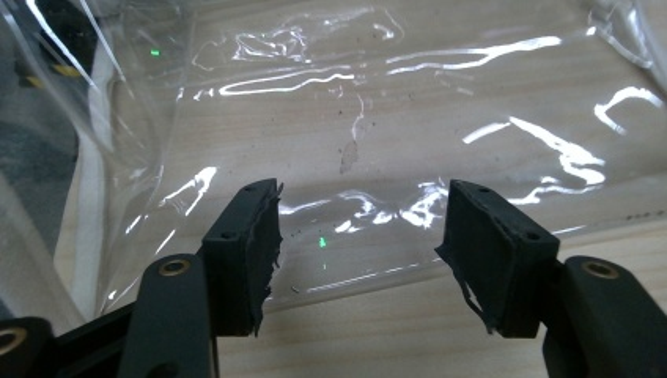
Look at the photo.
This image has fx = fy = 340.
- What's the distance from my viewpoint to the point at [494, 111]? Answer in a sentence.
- It's 14.5cm away.
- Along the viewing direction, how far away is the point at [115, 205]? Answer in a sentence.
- I'd say 13.1cm.
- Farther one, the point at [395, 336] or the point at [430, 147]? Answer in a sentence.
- It would be the point at [430, 147].
